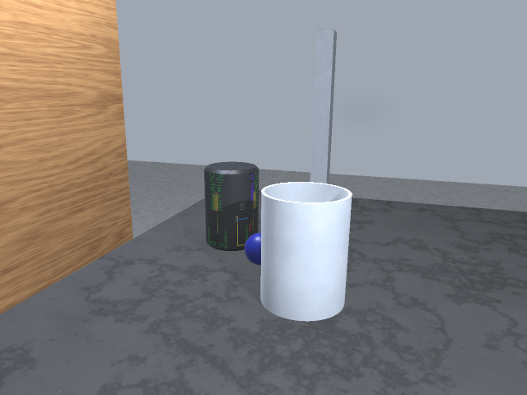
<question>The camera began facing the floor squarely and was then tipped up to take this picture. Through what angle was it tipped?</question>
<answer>~75°.</answer>
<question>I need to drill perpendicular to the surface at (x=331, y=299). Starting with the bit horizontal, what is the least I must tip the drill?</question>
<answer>~0°.</answer>
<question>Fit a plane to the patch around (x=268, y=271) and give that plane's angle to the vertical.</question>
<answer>~0°.</answer>
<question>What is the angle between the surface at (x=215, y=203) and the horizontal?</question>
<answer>~90°.</answer>
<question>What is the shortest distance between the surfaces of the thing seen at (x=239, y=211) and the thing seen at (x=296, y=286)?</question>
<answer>~0.074 m.</answer>
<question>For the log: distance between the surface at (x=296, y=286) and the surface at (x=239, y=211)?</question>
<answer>~0.182 m.</answer>
